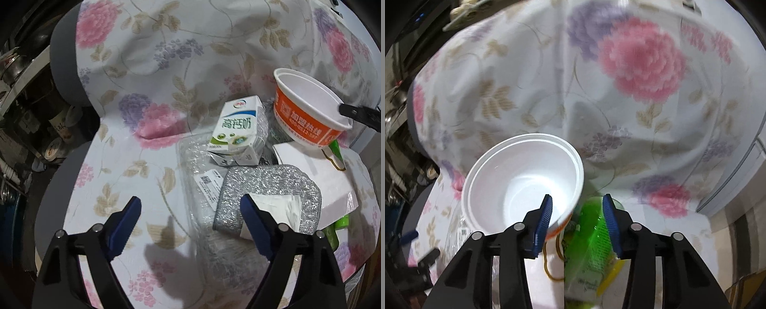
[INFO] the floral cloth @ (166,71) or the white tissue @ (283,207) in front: The white tissue.
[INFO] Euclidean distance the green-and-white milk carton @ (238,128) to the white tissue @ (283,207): 12 cm.
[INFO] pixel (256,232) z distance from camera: 8 cm.
